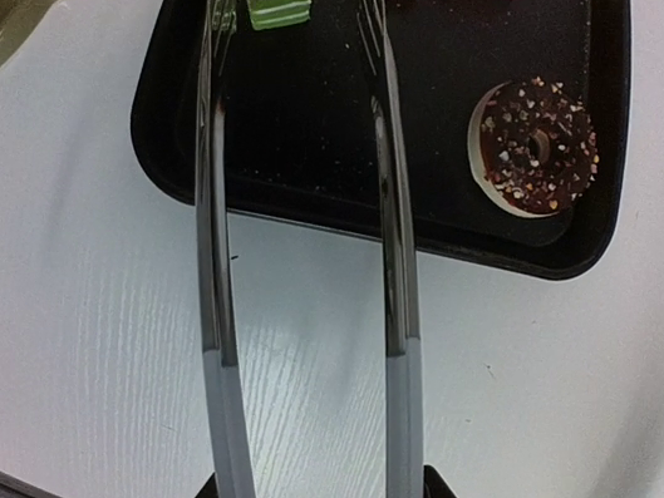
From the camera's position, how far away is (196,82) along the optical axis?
19.1 centimetres

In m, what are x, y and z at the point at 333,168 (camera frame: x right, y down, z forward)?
(0.001, -0.038, 0.200)

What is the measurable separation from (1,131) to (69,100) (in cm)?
4.6

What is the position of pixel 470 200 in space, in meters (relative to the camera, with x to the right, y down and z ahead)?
(0.068, -0.025, 0.206)

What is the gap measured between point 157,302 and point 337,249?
9.1 cm

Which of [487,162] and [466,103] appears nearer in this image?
[487,162]

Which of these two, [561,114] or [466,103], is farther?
[466,103]

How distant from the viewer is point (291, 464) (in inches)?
8.25

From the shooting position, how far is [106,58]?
0.608 ft

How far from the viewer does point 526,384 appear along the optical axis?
21.9 centimetres

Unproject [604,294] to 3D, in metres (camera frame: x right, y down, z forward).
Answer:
(0.161, 0.025, 0.220)

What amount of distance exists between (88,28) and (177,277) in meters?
0.143

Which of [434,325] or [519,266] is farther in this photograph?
[434,325]

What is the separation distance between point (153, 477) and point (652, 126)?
36.8 centimetres

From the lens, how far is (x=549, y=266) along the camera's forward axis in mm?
194

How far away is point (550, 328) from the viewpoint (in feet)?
0.715

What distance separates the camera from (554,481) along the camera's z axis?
8.97 inches

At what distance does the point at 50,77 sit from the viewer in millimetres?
182

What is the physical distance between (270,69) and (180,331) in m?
0.134

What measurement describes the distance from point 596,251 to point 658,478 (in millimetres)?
224

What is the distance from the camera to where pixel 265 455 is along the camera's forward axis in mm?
208
